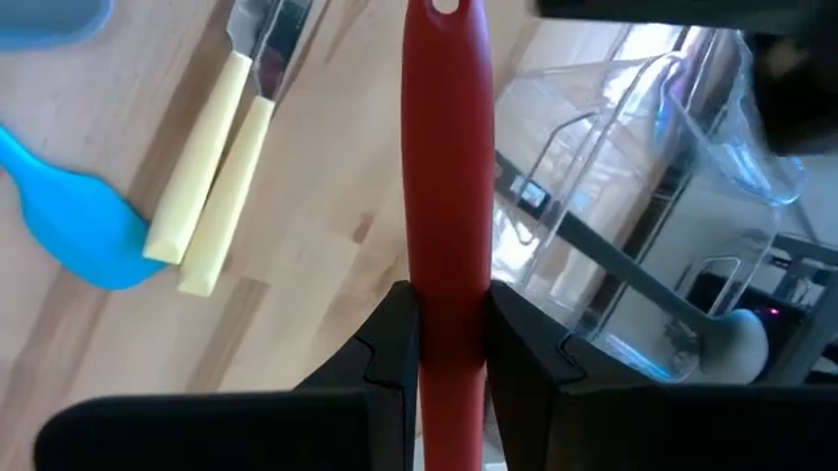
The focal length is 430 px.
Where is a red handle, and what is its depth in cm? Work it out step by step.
Location: (447, 66)
Endpoints: (407, 235), (490, 235)
Size in the image = 490 − 407 = 83 px
Actual size ≈ 1.9 cm
Distance = focal length × actual size / size in the image = 430 × 1.9 / 83 = 9.8 cm
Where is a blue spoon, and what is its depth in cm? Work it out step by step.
Location: (85, 224)
Endpoints: (39, 240), (99, 180)
Size in the image = √((99 − 39)² + (240 − 180)²) = 85 px
Actual size ≈ 3.7 cm
Distance = focal length × actual size / size in the image = 430 × 3.7 / 85 = 18.7 cm
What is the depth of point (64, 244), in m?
0.196
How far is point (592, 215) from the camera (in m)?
0.394
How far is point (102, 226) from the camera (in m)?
0.201
